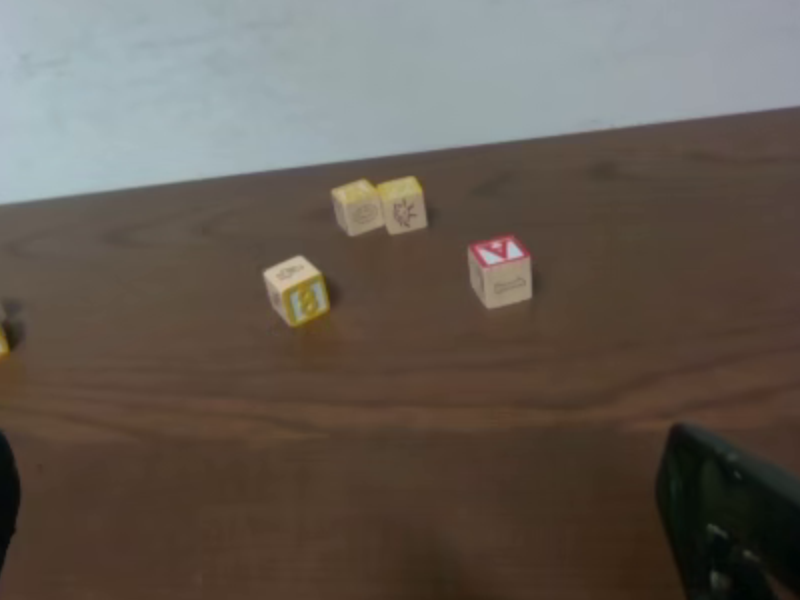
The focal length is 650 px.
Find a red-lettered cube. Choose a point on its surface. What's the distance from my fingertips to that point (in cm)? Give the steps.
Where the fingertips would meet: pixel (322, 483), depth ≈ 9.5 cm
Red-lettered cube: pixel (501, 269), depth ≈ 37.4 cm
Ahead = object depth - fingertip depth = 37.4 - 9.5 = 27.9 cm
Right of the fingertips ≈ 10.2 cm
Down from the fingertips ≈ -2.1 cm
Straight-line distance = sqrt(ahead^2 + right^2 + down^2) = sqrt(27.9^2 + 10.2^2 + (-2.1)^2) = 29.8 cm
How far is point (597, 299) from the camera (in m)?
0.374
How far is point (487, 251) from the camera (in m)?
0.382
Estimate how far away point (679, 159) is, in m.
0.493
